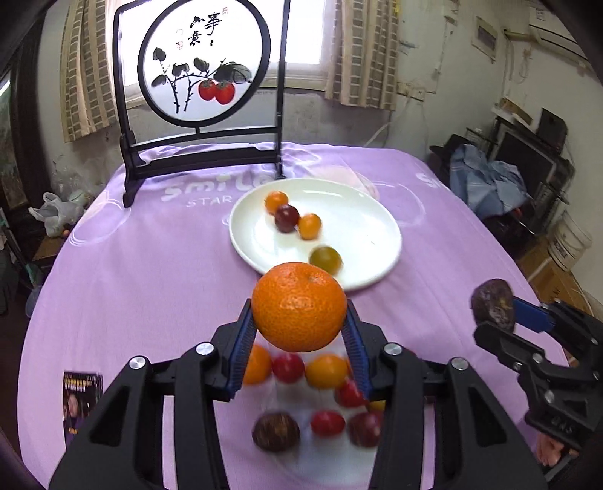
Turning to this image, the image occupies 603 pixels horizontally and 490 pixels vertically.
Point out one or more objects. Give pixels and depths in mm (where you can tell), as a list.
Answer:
- white plate [362, 241]: 347 mm
- black-framed round painted screen [204, 94]: 344 mm
- orange mandarin [299, 305]: 91 mm
- phone [79, 400]

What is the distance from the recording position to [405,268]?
0.319 m

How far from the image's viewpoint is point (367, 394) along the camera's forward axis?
63mm

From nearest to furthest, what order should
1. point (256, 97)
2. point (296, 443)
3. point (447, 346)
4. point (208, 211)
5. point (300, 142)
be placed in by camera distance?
point (296, 443) < point (447, 346) < point (208, 211) < point (256, 97) < point (300, 142)

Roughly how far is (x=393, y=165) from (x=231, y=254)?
477 millimetres

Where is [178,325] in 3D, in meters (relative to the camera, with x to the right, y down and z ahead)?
(-0.137, 0.089, 0.231)

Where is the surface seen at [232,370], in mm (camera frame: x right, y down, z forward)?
(-23, 43, 71)

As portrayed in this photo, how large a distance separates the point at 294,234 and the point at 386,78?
2.932 feet

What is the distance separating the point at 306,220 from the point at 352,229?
85 millimetres

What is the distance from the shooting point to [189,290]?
0.267 m

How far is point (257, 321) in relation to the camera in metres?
0.099

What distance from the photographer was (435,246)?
1.162 feet

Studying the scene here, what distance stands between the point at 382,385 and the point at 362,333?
0.027 metres

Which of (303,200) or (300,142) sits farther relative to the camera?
(300,142)

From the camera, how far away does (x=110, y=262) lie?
27.4 cm

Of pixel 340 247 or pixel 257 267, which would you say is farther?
pixel 340 247

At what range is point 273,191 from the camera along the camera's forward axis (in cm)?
36.9

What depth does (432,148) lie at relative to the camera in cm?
106.9
